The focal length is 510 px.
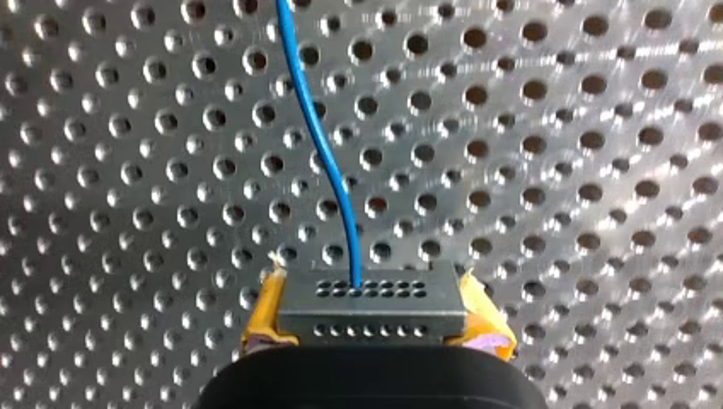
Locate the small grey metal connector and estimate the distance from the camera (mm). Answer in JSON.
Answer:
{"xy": [372, 307], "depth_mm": 121}

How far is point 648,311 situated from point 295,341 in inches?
6.06

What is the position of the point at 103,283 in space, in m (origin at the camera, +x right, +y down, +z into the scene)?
(-0.118, 0.029, 0.234)

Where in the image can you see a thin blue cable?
(328,162)

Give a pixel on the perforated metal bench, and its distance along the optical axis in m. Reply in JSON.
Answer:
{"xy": [580, 171], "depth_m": 0.191}

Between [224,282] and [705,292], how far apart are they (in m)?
0.196

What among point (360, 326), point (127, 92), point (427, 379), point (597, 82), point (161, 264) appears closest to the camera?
point (427, 379)

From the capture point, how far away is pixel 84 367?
0.250 meters

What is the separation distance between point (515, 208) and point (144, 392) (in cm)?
19.5

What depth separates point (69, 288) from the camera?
236 millimetres

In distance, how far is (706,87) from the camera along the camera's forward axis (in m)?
0.177

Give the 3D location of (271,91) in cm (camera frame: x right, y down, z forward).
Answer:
(-3.5, -4.9, 19.5)

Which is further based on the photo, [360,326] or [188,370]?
[188,370]

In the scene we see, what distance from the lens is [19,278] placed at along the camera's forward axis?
0.238m

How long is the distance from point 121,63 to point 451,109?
0.127 metres

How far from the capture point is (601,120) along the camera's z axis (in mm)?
184

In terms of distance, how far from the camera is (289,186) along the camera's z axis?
0.677 feet

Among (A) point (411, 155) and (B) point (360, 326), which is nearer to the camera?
(B) point (360, 326)

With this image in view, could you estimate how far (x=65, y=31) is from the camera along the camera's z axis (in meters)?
0.198

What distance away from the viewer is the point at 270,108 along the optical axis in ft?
0.654
